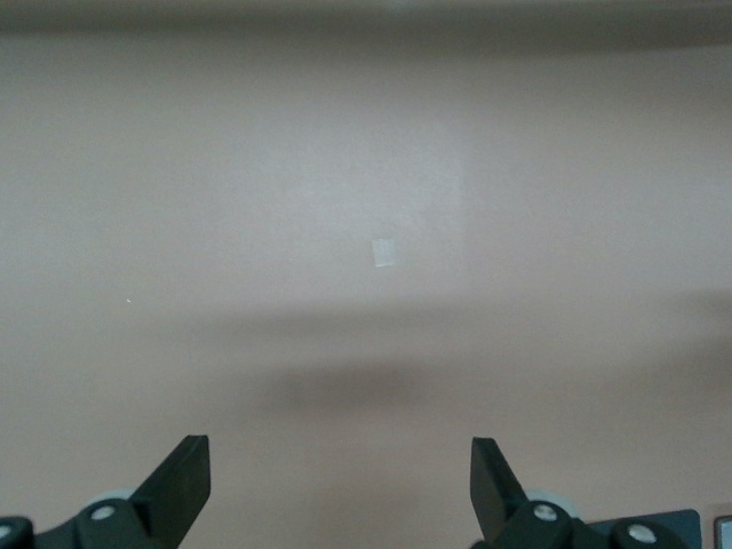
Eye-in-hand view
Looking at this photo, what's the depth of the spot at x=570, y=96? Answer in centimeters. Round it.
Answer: 50 cm.
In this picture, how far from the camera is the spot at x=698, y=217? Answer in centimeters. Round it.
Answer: 52 cm.
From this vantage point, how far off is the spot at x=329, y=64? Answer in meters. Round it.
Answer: 0.49 m.
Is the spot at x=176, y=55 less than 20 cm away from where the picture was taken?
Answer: No.
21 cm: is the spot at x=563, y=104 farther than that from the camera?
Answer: Yes.
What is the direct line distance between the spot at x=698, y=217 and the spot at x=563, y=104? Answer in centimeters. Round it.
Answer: 21 cm.
